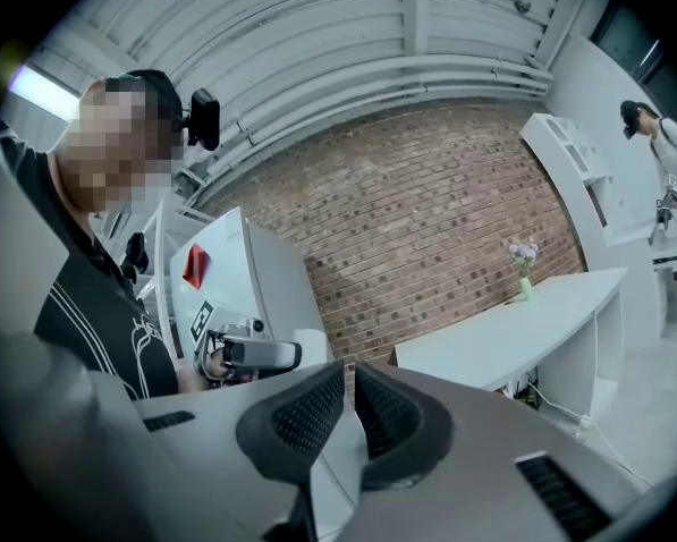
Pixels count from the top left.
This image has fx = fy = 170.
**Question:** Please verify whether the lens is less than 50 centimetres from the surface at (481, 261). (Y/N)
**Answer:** N

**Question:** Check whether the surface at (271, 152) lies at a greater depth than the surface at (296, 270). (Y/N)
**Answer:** Y

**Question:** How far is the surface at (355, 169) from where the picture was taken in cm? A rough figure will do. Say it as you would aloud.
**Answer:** one hundred twenty-three centimetres

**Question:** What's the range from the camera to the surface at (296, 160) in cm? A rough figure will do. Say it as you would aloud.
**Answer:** one hundred thirty-eight centimetres

